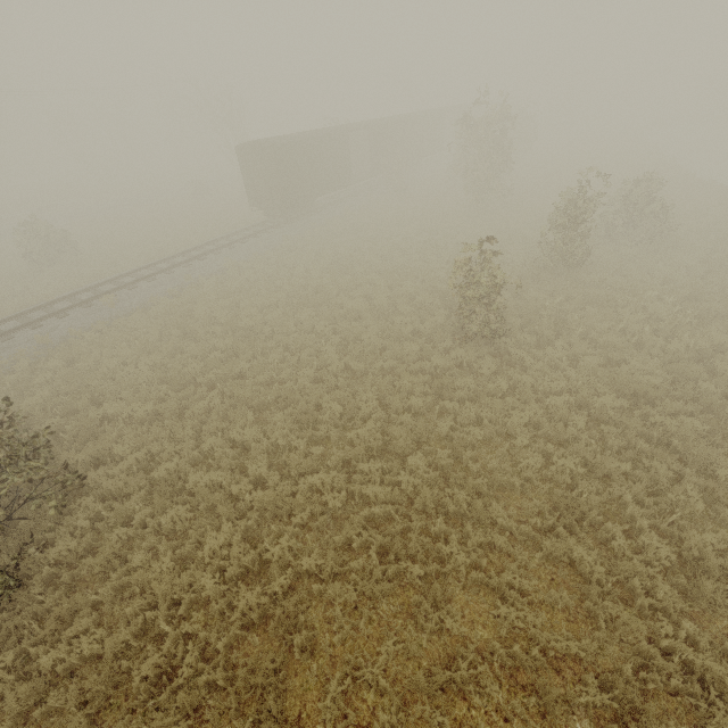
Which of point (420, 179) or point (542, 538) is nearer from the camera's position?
point (542, 538)

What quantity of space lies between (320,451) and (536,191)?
96.2ft

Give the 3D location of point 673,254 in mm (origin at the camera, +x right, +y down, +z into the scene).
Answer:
(13825, -4896, 16234)

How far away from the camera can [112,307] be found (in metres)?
16.5

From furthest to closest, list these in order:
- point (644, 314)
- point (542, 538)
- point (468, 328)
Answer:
point (644, 314) > point (468, 328) > point (542, 538)

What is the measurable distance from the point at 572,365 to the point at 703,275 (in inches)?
371

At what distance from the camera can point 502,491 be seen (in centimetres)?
801

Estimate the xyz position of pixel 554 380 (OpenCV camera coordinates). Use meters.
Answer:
(5.39, 0.47, 10.30)

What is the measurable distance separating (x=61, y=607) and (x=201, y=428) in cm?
479

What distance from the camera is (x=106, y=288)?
59.9 ft

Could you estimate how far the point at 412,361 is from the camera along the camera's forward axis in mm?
11781

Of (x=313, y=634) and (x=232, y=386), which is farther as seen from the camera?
(x=232, y=386)

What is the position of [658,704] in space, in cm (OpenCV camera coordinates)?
(412, 477, 510)

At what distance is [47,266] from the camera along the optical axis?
74.9 ft

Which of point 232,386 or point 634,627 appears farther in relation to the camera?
point 232,386

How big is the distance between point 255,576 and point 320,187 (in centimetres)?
2535

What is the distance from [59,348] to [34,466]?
895 cm

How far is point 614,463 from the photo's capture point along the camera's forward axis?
780 centimetres

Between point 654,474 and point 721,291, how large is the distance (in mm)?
10494

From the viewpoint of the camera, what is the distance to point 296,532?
7508mm

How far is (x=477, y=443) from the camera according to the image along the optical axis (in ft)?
29.7

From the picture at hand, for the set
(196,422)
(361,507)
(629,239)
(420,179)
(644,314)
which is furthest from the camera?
(420,179)
